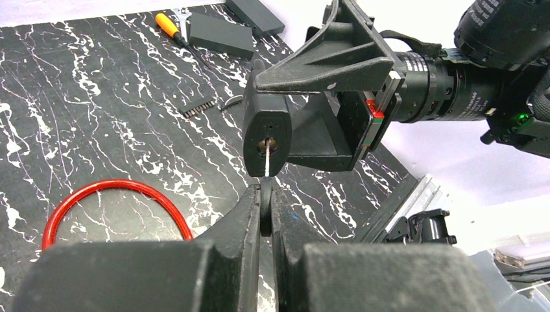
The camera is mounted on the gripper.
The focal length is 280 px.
distance camera to the key at (266, 162) ... 162 millimeters
the spot at pixel (346, 212) depth ... 583 millimeters
the spot at pixel (281, 23) camera depth ... 832 millimeters
range to the spot at pixel (416, 30) ... 618 millimeters
